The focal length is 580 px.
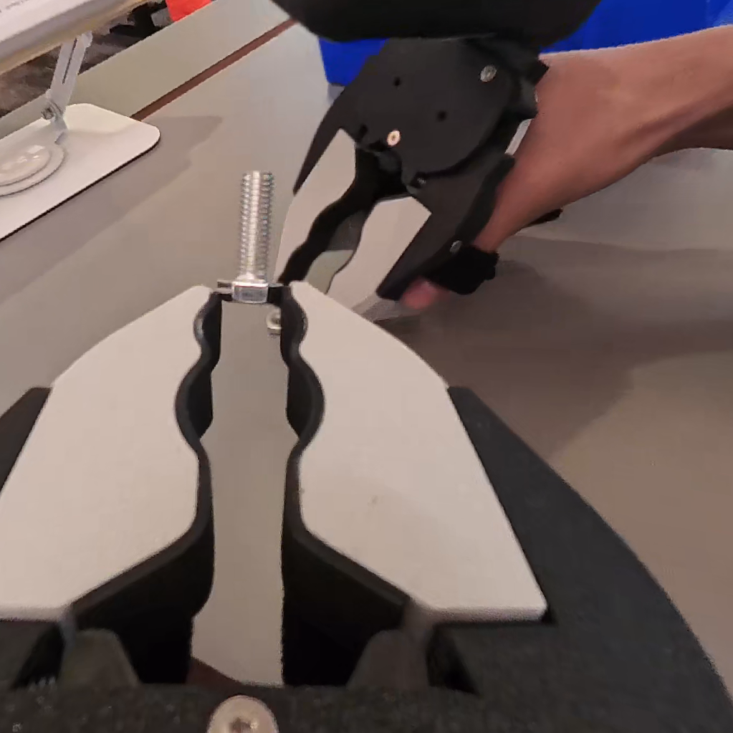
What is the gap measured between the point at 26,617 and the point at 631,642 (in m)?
0.064

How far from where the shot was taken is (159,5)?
294.6cm

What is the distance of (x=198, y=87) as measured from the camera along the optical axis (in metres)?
0.538

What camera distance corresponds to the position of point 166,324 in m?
0.104

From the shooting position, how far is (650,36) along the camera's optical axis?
1.196ft

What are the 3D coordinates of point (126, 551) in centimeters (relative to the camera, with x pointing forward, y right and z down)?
(6.5, -2.9, 2.2)

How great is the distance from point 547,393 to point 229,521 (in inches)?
5.99

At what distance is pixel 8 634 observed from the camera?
56 mm

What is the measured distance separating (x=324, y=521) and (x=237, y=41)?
67.2 cm

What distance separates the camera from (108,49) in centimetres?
266.2

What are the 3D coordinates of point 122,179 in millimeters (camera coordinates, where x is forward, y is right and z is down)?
(437, -202, -154)

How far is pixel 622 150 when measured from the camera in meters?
0.259

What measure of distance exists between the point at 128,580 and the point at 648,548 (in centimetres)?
21.7

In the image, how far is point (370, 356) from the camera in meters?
0.105
